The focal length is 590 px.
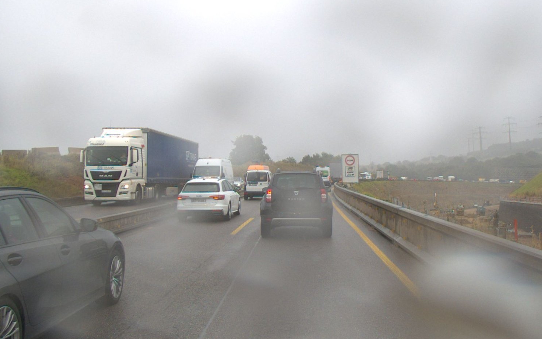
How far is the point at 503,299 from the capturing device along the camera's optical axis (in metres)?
6.19

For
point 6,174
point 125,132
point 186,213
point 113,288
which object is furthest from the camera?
point 6,174

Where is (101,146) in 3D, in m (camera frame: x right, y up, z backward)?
(-9.01, 1.15, -31.98)

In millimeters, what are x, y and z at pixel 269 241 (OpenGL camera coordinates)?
(-29, -1628, -14010)

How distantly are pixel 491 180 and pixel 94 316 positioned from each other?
5075 mm

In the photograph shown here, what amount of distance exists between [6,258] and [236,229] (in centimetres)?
1221

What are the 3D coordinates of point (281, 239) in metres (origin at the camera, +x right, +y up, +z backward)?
(0.25, -1.58, -14.01)

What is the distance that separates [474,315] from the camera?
668cm

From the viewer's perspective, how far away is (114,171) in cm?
3158

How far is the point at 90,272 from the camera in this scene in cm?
644

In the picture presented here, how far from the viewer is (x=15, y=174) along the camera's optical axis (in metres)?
43.3

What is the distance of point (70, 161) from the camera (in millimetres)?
60204

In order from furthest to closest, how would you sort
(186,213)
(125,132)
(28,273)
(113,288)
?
(125,132) > (186,213) > (113,288) > (28,273)

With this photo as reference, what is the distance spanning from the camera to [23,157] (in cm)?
5384

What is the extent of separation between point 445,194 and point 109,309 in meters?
5.22

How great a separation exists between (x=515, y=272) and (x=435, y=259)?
10.6 feet

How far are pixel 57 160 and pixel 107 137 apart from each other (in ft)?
79.4

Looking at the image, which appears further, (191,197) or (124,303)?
(191,197)

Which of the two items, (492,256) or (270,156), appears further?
(270,156)

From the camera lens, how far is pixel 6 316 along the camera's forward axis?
14.6 feet

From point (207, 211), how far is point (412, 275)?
11381 millimetres

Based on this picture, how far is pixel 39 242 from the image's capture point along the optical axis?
5.30m

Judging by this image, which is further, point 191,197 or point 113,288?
point 191,197
